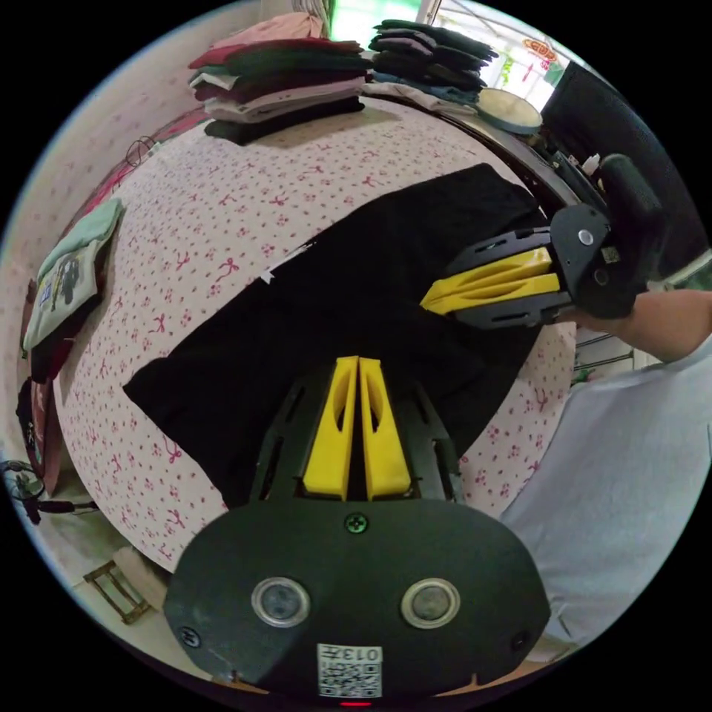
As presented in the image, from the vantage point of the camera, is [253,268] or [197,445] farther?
[253,268]

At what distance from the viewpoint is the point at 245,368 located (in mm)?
200

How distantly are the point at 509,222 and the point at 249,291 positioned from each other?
502mm

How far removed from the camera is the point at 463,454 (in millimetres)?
221

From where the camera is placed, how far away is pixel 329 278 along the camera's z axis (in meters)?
0.241

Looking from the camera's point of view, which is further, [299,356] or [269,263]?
[269,263]

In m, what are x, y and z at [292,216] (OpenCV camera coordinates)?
(-0.109, -0.235, 0.280)

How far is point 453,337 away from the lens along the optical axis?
0.781 feet

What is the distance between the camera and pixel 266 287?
0.236 metres

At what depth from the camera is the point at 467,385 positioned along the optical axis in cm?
22.9

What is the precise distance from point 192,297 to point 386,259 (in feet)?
0.942

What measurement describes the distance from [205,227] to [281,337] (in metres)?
0.295

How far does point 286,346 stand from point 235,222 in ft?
0.872

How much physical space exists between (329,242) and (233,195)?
26.1cm

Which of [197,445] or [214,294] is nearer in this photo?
[197,445]

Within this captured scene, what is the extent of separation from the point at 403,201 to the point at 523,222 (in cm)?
30.8

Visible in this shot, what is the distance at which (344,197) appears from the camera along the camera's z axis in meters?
0.295

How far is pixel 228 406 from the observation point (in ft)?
0.630

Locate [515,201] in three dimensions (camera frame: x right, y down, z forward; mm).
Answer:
(389, -399, 337)

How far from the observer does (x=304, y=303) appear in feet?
0.753

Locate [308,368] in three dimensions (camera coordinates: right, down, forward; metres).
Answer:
(-0.052, 0.007, 0.203)
